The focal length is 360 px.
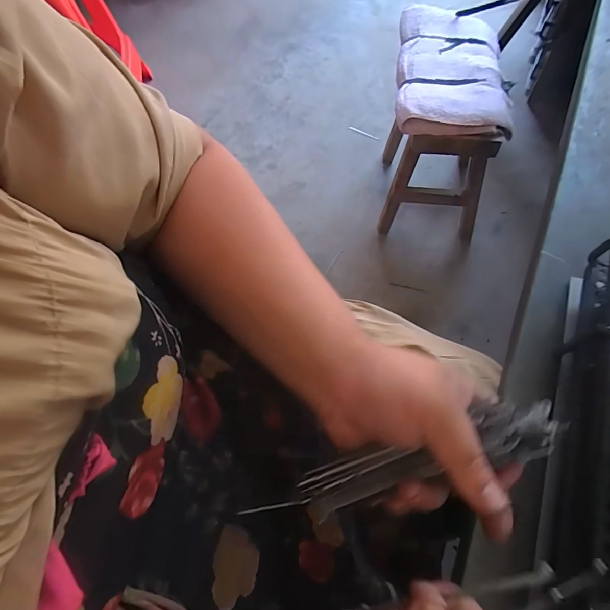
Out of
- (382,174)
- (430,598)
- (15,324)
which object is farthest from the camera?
(382,174)

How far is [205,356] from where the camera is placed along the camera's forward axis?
267 mm

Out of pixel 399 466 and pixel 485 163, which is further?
pixel 485 163

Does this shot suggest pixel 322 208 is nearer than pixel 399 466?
No

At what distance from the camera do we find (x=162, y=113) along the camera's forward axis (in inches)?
9.71

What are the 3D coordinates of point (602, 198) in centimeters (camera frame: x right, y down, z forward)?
(45.4, -16.1, 50.4)

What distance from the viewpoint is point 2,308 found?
13.4 cm

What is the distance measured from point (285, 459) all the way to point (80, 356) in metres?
0.140

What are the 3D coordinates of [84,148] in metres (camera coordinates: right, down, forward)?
(-0.101, -0.073, 0.189)

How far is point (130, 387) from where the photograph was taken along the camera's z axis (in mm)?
202

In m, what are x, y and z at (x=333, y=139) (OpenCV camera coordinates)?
(0.108, -0.533, 1.197)

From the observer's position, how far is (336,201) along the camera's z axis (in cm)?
115.3

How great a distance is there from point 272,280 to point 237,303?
0.101 feet

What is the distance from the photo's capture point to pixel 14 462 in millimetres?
136

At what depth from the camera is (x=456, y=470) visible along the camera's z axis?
17.3 cm

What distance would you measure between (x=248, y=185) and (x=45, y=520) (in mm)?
223

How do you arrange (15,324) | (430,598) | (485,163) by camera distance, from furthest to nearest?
(485,163)
(430,598)
(15,324)

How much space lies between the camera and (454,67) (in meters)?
0.747

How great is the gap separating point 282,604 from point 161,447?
5.30 inches

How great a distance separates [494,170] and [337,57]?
2.626 ft

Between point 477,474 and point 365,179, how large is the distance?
1.034 m

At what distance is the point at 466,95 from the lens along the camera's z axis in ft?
2.365

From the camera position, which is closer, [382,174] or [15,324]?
[15,324]
